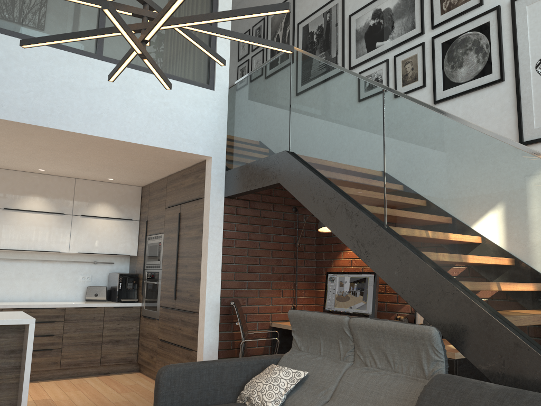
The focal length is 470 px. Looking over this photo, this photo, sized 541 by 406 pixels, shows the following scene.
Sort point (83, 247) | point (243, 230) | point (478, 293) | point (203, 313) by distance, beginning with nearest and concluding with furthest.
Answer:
point (478, 293) < point (203, 313) < point (243, 230) < point (83, 247)

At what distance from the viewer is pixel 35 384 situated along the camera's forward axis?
5.10 meters

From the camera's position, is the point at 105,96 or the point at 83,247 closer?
the point at 105,96

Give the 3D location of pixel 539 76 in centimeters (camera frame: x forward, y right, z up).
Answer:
(343, 196, 92)

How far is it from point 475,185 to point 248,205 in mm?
2749

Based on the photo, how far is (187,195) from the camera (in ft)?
16.9

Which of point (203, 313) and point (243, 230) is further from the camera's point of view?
point (243, 230)

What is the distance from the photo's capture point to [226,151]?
4.92m

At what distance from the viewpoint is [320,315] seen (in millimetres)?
3124

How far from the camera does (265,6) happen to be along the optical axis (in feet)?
5.13

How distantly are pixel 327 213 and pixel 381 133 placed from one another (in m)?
0.70

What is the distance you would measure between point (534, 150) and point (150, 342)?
4.67 m

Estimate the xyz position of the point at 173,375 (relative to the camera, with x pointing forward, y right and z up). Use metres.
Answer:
(2.91, -0.60, -1.07)

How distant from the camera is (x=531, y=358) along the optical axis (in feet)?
6.99

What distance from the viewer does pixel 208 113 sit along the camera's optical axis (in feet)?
15.7

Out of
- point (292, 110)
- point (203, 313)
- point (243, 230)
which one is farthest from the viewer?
point (243, 230)

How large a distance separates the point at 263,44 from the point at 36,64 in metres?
2.83

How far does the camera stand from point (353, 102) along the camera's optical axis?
337cm

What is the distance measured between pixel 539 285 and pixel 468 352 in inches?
19.6

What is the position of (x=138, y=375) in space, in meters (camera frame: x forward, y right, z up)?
(5.67, -1.60, -2.09)

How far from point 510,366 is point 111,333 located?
15.6 ft

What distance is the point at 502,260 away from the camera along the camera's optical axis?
7.67 feet

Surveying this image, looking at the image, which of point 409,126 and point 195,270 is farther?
point 195,270
